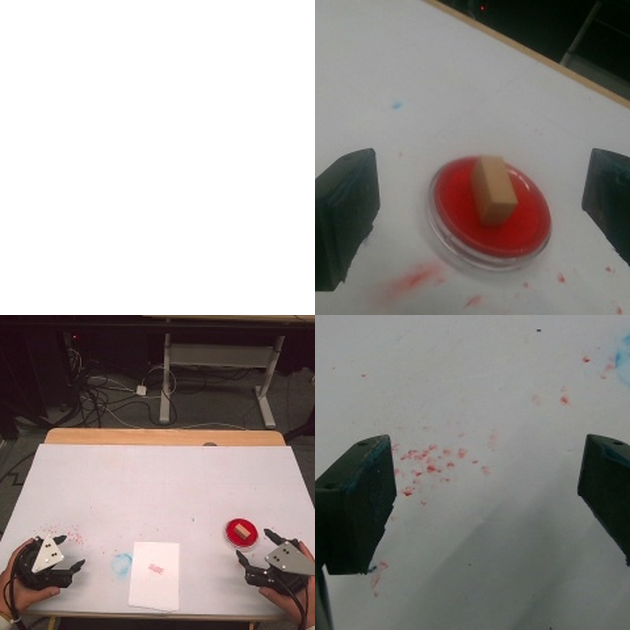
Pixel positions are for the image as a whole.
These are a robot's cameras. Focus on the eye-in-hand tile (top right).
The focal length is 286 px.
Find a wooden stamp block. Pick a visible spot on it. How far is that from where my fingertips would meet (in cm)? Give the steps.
Where the fingertips would meet: pixel (481, 174), depth ≈ 11.2 cm
Wooden stamp block: pixel (494, 191), depth ≈ 15.4 cm
Ahead = object depth − fingertip depth = 15.4 − 11.2 = 4.2 cm
Right of the fingertips ≈ 1.0 cm
Down from the fingertips ≈ 1.2 cm
Straight-line distance = √(ahead² + right² + down²) = √(4.2² + 1.0² + 1.2²) = 4.5 cm
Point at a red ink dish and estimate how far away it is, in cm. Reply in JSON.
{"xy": [528, 225], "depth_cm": 17.1}
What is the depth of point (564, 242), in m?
0.190
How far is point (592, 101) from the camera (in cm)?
37.9
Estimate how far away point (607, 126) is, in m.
0.337
